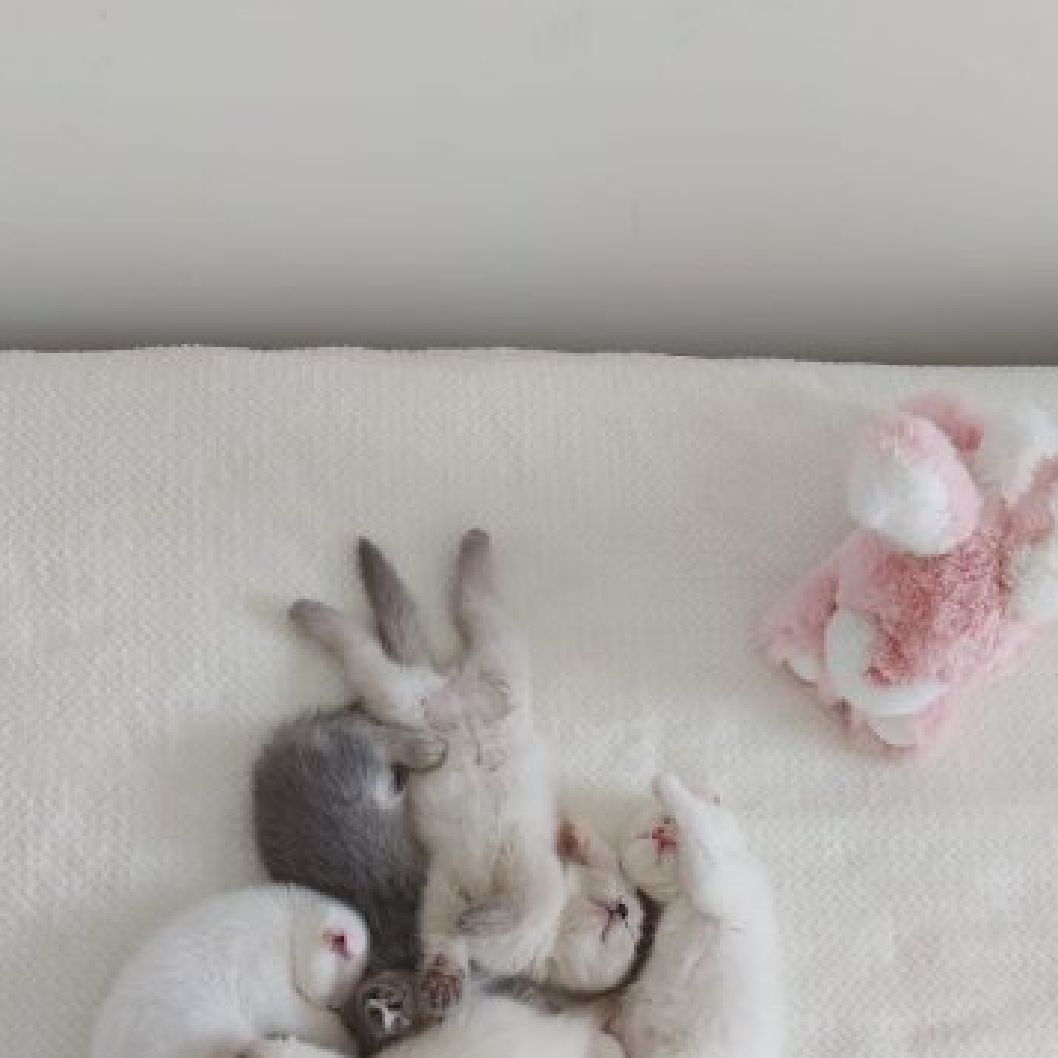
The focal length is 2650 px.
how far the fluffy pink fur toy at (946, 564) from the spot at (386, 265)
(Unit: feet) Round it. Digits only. 1
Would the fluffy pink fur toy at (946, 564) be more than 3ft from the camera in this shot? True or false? true
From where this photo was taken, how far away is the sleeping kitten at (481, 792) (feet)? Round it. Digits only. 4
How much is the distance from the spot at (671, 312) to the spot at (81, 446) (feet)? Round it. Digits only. 1
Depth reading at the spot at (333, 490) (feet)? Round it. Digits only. 4
